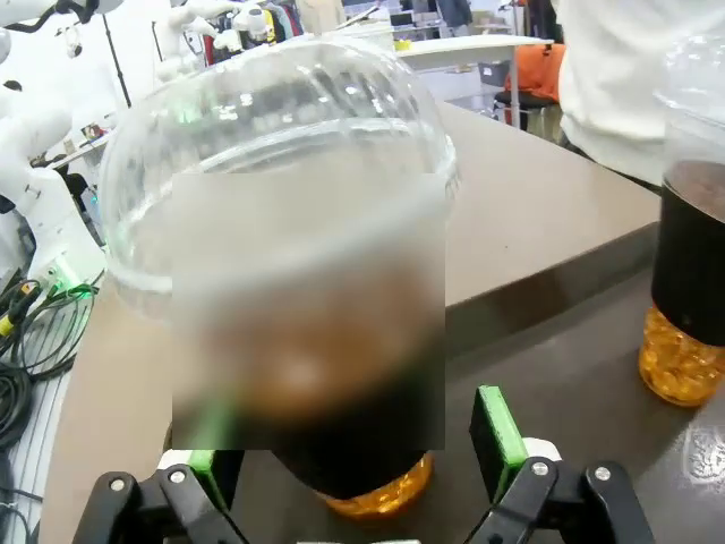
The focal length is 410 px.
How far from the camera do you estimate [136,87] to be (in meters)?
2.143

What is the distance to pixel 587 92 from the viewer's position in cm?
43.1

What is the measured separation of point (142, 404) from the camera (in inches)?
9.91

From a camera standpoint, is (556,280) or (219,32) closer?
(556,280)

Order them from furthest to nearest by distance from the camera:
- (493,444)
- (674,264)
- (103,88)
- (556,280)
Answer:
(103,88), (556,280), (674,264), (493,444)

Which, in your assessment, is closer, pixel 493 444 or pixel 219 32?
pixel 493 444

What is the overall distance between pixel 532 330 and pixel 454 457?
98 millimetres

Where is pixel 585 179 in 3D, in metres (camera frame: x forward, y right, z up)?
(0.392, 0.240, 0.112)

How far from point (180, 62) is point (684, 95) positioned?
268.6 centimetres

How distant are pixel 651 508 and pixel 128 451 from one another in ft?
0.973

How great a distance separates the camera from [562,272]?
24.3 centimetres

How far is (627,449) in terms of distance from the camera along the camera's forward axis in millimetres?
163

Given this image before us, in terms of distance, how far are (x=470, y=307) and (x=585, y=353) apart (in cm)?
7.6

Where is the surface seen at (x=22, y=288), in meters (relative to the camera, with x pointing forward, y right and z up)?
(0.704, -0.778, -0.013)

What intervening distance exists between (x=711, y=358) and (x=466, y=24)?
20.822ft

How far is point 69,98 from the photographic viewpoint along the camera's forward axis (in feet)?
5.605

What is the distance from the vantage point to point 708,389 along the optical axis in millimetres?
153

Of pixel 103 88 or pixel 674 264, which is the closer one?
pixel 674 264

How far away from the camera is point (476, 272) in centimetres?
30.1

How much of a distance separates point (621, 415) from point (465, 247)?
0.618ft

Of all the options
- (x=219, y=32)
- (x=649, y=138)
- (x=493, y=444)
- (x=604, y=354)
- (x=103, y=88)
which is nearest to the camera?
(x=493, y=444)

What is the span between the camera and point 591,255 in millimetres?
247

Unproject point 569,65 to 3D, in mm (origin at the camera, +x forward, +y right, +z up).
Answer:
(460, 282, 299)
